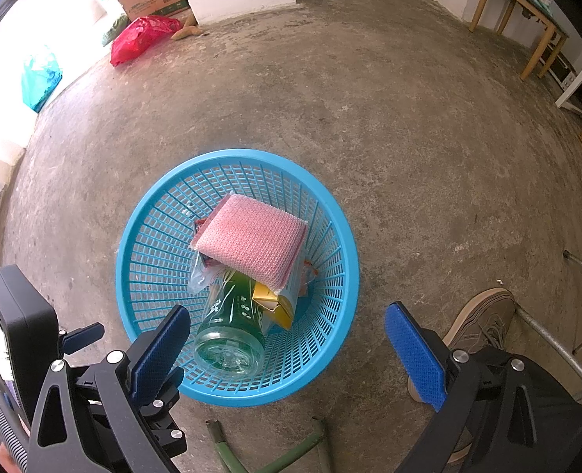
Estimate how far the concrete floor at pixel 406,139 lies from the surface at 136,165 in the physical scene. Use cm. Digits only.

43.5

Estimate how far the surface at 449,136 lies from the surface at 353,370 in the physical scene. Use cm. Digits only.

44.1

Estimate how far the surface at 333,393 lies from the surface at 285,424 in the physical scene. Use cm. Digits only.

10.9

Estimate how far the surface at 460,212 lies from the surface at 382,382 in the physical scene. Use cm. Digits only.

32.6

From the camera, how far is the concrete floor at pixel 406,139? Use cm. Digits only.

32.5

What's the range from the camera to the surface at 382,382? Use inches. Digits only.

13.8

